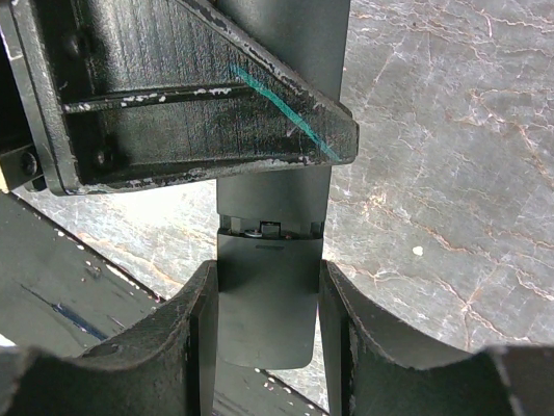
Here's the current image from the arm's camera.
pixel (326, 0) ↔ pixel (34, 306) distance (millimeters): 339
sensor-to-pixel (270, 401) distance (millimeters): 328
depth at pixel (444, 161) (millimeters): 275
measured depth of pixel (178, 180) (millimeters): 117
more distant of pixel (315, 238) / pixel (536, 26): pixel (536, 26)
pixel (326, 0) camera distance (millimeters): 111
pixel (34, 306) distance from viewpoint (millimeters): 334
